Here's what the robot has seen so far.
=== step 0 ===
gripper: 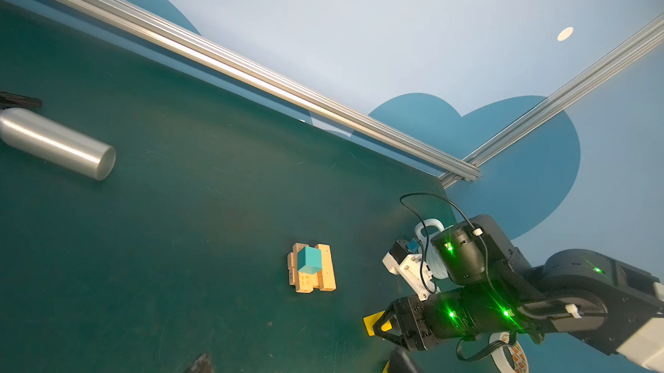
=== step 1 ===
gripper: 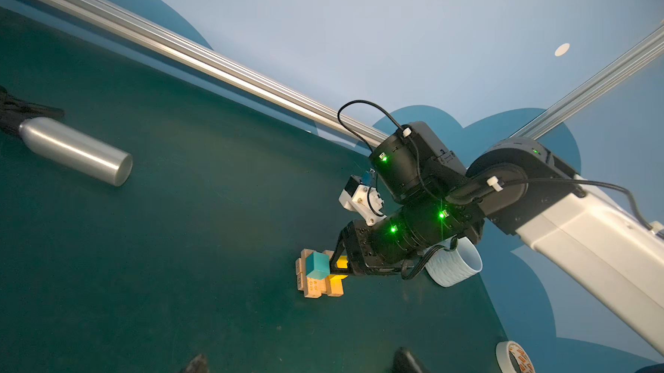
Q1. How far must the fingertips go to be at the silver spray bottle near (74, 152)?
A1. 37.5 cm.

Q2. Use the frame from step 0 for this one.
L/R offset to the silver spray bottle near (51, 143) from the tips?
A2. 28.9 cm to the left.

